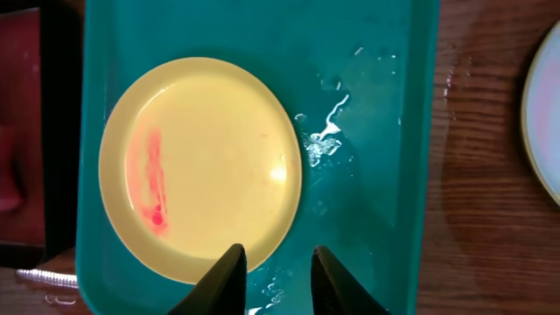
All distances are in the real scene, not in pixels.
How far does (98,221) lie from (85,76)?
0.141 m

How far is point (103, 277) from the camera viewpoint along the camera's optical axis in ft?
0.912

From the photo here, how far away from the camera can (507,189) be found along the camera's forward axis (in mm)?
193

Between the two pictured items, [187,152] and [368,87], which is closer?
[368,87]

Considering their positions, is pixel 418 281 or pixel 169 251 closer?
pixel 418 281

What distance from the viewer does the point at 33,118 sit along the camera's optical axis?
0.299 meters

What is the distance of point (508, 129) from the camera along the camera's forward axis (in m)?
0.193

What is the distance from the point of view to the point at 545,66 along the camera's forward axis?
0.568 ft

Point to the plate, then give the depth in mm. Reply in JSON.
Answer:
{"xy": [201, 166], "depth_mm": 249}

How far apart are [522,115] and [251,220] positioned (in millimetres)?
202

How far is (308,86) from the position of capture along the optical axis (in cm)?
22.6

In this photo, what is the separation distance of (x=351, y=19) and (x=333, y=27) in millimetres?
14

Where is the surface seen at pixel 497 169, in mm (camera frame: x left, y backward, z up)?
(-152, -194, -9)

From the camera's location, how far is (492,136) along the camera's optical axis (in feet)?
0.641

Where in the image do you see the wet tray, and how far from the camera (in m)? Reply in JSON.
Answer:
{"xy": [367, 87], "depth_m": 0.214}

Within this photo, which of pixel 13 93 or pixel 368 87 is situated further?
pixel 13 93

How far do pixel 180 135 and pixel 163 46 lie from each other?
84 millimetres

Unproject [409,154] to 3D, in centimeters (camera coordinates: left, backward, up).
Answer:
(-9.5, -20.4, 0.1)

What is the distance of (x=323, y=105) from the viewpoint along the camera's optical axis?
0.223 meters
